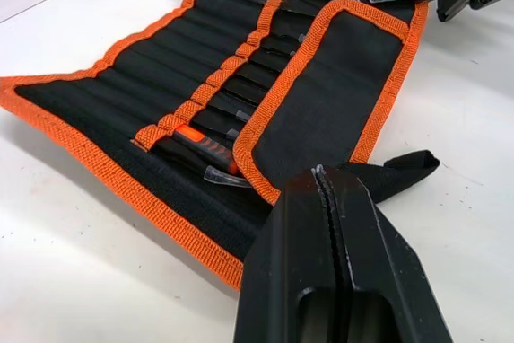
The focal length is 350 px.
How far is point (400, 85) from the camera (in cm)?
19.9
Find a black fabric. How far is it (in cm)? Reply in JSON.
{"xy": [316, 128], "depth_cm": 18.1}
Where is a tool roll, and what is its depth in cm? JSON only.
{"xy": [274, 65], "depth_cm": 21.0}
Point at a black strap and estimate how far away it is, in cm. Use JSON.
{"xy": [401, 171], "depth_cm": 16.3}
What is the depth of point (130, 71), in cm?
20.1
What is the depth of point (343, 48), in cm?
20.7
